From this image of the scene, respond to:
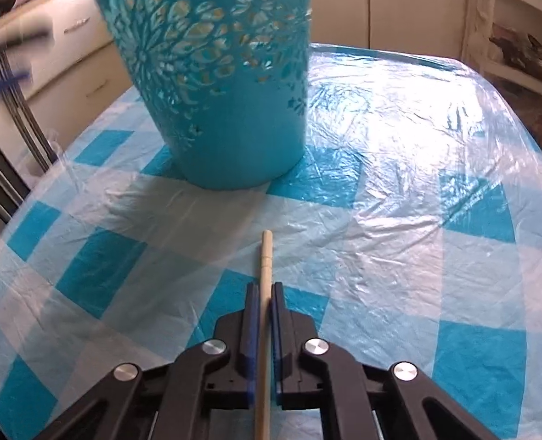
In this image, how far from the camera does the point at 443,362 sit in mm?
96

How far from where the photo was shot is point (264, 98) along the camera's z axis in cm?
13.7

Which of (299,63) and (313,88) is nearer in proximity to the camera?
(299,63)

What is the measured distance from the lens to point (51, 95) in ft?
2.594

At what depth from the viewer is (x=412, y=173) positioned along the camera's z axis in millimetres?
173

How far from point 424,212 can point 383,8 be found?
3.342 feet

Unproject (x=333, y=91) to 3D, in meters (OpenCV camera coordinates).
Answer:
(0.062, -0.126, 0.253)

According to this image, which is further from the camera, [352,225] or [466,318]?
[352,225]

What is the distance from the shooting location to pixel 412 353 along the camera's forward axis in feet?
0.337

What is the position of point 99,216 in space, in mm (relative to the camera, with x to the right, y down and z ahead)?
(-129, -3, 185)

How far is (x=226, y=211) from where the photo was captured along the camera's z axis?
0.172 metres

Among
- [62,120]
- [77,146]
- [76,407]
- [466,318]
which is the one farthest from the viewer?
[62,120]

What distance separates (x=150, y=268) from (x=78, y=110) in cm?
123.1

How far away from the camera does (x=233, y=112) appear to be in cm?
13.6

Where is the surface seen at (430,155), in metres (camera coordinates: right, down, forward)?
(0.118, -0.048, 0.182)

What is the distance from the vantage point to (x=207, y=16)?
0.092m

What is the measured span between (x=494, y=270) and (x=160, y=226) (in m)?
0.202

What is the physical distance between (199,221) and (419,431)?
15.5 cm

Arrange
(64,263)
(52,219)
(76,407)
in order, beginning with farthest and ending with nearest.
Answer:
(52,219) → (64,263) → (76,407)

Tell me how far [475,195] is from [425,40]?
1001 millimetres

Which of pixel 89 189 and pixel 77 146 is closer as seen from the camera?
pixel 89 189

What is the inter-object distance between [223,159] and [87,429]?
14.7cm

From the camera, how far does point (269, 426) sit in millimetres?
90
